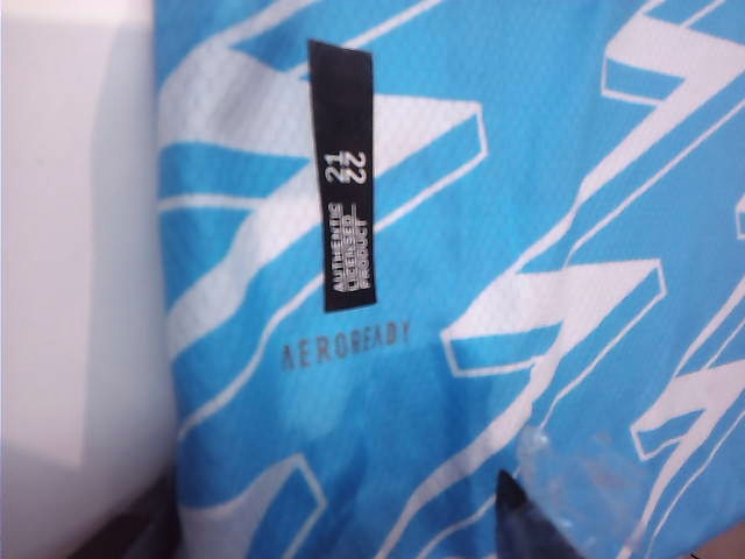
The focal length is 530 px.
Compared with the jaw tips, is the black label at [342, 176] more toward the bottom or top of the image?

top

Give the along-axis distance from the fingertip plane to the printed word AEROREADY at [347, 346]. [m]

0.026 meters

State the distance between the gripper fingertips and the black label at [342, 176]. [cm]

6.0 centimeters

